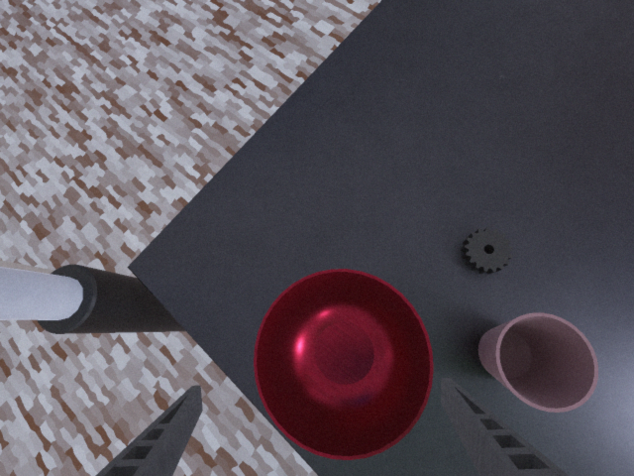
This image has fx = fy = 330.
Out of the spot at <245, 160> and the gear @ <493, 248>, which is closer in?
The nearer one is the gear @ <493, 248>.
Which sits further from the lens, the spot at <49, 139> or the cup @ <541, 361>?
The spot at <49, 139> is further away.
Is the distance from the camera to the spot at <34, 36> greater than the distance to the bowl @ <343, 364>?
yes
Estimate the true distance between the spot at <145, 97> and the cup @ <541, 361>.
About 69.7 inches, straight-line.
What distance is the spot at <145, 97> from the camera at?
60.4 inches.
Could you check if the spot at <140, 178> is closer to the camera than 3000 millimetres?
yes
